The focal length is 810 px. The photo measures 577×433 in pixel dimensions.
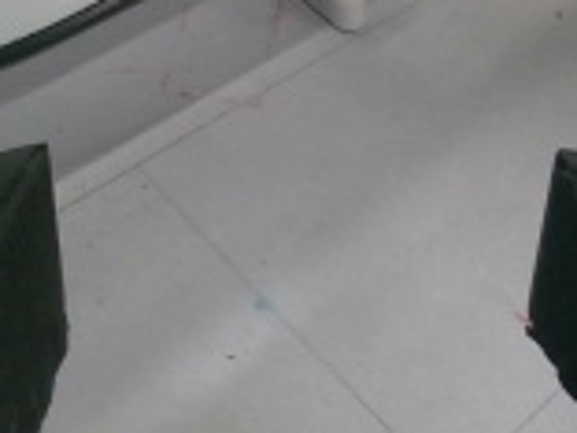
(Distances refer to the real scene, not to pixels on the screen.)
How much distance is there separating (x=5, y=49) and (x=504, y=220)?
10.8cm

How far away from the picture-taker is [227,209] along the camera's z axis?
0.170 m

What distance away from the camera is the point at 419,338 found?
0.157m

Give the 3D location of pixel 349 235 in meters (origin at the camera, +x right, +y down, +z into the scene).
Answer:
(0.013, 0.004, 0.170)

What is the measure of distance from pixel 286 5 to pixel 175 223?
0.242ft

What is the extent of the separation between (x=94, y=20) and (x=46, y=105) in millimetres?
33

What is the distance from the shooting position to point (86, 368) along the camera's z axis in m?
0.145

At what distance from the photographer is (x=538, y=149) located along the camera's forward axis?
19.1 cm

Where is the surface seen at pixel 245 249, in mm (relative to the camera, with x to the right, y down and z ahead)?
(-9, 7, 165)

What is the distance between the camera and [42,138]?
17.7 centimetres

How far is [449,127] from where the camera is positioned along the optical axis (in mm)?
192

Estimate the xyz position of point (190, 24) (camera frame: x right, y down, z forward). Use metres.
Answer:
(-0.025, -0.047, 0.202)

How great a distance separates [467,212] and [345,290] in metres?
0.035

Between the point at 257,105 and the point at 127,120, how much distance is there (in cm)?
3.0

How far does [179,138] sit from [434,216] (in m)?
0.059

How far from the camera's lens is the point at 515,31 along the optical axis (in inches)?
8.44

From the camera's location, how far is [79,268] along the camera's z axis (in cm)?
15.8

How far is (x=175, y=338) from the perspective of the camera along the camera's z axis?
0.151 metres
